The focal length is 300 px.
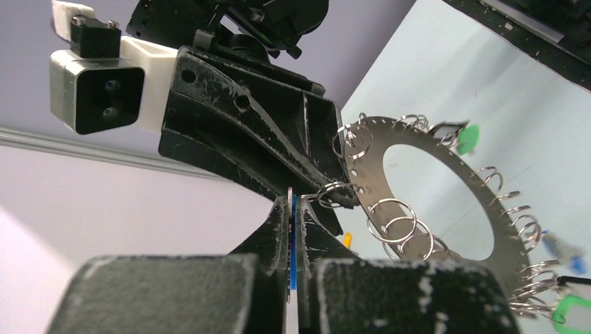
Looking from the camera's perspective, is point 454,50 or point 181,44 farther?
point 454,50

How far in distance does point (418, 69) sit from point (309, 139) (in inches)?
20.60

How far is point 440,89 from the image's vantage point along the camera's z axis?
551 mm

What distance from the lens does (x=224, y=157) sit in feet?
0.608

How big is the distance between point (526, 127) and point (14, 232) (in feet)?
3.112

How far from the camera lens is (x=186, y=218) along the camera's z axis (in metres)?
0.816

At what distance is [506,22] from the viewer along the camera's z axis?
0.470 m

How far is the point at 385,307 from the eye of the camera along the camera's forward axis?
3.1 cm

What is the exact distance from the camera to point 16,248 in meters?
0.601

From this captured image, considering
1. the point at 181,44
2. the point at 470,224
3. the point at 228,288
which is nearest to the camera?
the point at 228,288

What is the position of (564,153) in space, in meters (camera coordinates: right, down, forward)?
(0.330, -0.017, 0.367)

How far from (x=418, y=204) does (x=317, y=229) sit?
1.603ft

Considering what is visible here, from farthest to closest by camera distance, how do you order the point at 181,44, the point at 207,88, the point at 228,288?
the point at 181,44, the point at 207,88, the point at 228,288

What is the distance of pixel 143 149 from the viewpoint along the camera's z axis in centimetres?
85.9

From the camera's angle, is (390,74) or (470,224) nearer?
(470,224)

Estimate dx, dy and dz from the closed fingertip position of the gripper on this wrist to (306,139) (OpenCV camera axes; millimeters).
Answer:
(7, -36, 28)

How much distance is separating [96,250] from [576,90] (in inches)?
35.25

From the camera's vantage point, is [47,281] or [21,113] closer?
[47,281]

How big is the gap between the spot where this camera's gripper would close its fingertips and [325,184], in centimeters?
2.0

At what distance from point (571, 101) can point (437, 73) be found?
22.7 cm

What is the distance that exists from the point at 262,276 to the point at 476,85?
0.557 m

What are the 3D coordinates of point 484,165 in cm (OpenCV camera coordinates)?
(28.2, -0.3, 45.1)

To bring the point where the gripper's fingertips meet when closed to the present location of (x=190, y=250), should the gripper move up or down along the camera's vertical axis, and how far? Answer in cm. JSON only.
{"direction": "down", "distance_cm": 19.2}

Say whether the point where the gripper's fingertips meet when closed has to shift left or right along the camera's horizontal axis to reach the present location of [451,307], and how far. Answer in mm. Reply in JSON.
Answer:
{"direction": "right", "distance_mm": 18}

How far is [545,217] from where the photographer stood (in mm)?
372

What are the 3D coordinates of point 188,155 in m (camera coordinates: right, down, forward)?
(-0.069, -0.008, 0.190)

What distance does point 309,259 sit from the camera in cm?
7.7
